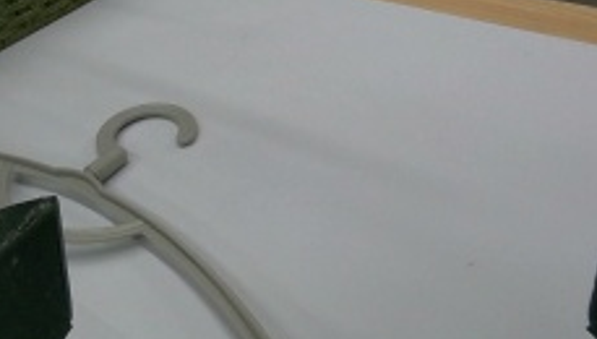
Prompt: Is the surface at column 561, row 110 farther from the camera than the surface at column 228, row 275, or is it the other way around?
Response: surface at column 561, row 110

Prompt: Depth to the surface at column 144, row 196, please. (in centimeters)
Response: 32.4

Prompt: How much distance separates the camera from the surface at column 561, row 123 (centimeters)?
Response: 34.2

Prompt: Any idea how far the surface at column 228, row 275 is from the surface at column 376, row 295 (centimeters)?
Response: 7.3

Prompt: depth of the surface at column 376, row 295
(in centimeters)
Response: 26.2

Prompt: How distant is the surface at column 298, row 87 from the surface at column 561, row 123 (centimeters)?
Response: 16.7

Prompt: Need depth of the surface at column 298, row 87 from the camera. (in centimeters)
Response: 39.3

